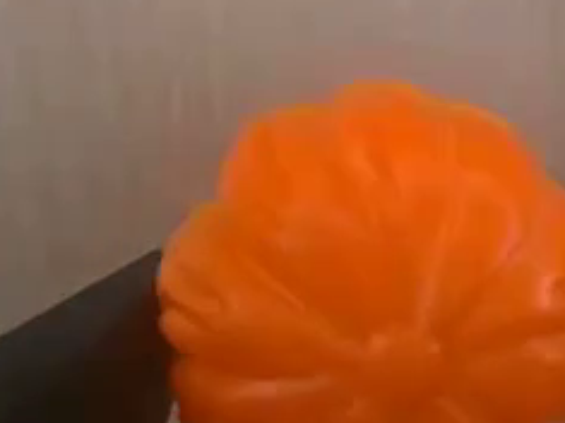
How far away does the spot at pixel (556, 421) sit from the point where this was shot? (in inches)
3.3 inches
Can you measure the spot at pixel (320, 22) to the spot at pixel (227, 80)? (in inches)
0.6 inches
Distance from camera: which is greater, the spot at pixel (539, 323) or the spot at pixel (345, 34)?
The spot at pixel (345, 34)
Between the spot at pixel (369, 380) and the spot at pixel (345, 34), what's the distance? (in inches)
2.0 inches
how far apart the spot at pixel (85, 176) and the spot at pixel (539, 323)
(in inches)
2.6 inches
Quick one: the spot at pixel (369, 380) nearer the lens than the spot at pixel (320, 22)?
Yes
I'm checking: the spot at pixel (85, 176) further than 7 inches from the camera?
No
